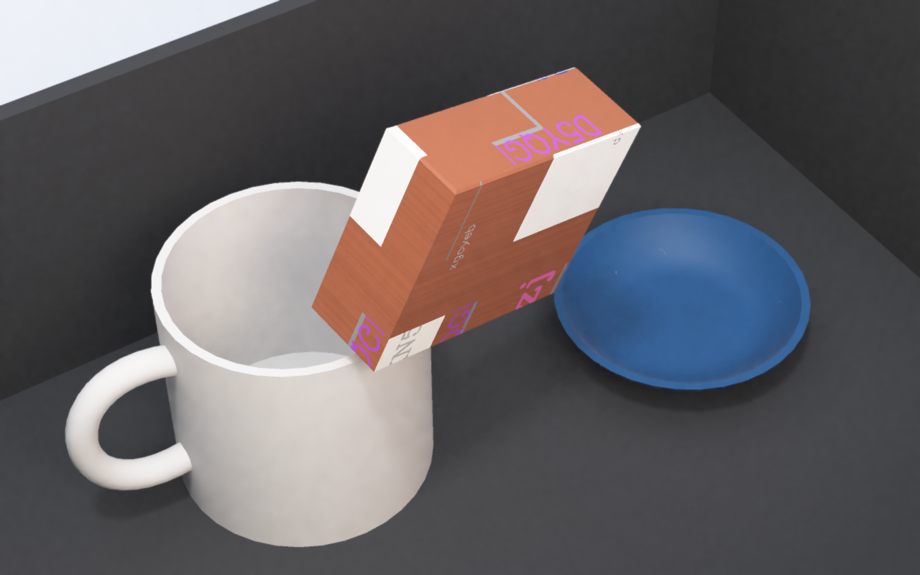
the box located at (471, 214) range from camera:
0.57 metres.
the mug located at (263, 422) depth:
0.62 metres.
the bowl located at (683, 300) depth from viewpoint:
0.73 metres.
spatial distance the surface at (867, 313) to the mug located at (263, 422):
0.24 metres.
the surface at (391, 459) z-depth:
0.65 metres.
